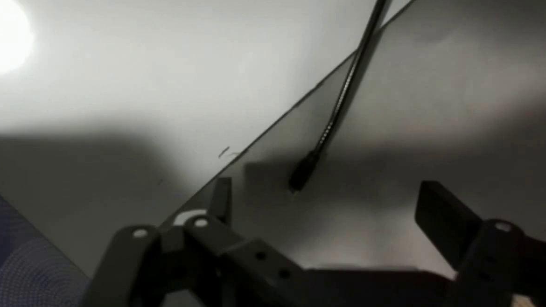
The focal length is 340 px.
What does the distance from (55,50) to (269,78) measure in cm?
9.6

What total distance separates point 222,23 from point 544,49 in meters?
0.15

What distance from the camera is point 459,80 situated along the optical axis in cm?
16.4

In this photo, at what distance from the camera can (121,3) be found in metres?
0.14

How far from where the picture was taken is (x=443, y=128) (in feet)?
0.57

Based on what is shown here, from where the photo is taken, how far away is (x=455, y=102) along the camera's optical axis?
0.17 m

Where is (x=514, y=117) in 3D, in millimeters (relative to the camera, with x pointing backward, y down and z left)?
(-173, -18, -120)

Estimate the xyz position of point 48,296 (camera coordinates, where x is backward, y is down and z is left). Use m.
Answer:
(-0.174, 0.074, 0.116)

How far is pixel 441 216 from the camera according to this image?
141 mm

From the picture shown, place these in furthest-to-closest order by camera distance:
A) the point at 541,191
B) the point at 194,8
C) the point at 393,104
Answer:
the point at 541,191 → the point at 393,104 → the point at 194,8

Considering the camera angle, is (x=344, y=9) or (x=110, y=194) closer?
(x=344, y=9)

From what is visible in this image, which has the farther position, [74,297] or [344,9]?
[74,297]

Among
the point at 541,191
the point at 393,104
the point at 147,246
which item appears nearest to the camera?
the point at 147,246

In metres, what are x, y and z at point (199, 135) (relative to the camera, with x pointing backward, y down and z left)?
(-0.168, -0.009, 0.036)

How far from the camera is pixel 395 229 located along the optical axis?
0.20 metres

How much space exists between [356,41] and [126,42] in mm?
102

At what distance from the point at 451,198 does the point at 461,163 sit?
53 millimetres

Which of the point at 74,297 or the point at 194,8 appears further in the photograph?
the point at 74,297

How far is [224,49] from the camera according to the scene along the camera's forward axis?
0.501ft

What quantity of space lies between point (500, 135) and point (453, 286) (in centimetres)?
12.9

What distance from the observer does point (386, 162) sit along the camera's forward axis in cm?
18.0

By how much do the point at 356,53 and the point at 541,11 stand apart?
83 mm

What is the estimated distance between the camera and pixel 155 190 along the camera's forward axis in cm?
17.9
